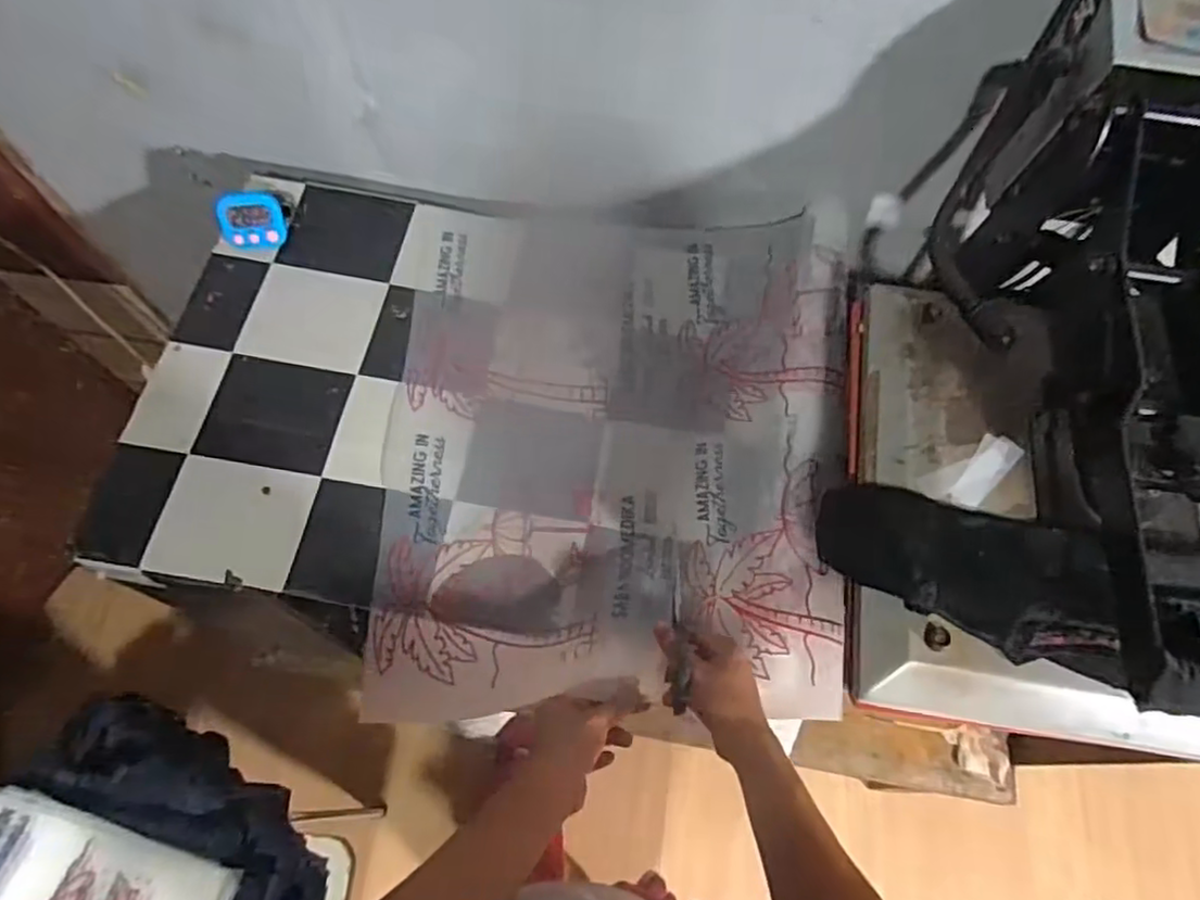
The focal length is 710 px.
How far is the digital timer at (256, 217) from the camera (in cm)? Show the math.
Endpoints: (216, 219), (288, 219)
True size ≈ 8.3 cm
Apparent size = 288 - 216 = 72 px
Distance = focal length * true size / apparent size = 710 * 8.3 / 72 = 81.8 cm
